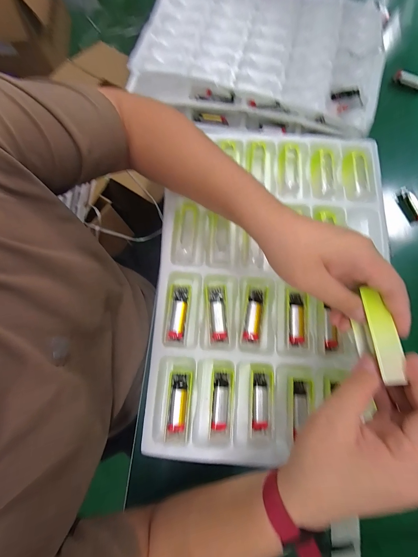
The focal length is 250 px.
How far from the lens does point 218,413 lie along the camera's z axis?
0.995 feet

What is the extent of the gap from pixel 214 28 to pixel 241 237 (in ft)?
1.508

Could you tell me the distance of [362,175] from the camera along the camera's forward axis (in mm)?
379

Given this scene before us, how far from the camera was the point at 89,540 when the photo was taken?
23.5 cm

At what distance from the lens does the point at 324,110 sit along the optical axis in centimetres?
46.2

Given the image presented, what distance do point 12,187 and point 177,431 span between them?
0.999 ft

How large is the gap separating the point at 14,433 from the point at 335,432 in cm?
24.4

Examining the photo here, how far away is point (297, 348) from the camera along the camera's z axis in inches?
12.78

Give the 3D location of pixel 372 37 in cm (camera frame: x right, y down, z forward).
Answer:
(32.7, -48.2, 49.8)

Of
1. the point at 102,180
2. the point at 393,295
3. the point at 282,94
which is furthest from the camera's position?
the point at 102,180

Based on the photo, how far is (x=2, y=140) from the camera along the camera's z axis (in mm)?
195

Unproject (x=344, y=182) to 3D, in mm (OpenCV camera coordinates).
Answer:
(218, -155, 400)

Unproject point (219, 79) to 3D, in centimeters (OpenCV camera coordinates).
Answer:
(1.9, -36.2, 45.3)

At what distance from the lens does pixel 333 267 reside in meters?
0.216

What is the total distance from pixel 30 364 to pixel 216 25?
0.660 metres

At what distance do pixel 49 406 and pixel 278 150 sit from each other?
442mm

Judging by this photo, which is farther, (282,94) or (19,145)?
(282,94)

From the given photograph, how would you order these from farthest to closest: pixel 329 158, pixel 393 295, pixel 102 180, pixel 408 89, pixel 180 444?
pixel 102 180 > pixel 408 89 > pixel 329 158 > pixel 180 444 > pixel 393 295

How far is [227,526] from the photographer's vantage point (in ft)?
0.755

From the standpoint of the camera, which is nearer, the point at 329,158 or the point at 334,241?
the point at 334,241

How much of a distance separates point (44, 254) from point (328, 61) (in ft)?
2.012

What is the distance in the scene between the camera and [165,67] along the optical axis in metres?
0.460

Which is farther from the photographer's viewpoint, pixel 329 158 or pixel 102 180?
pixel 102 180
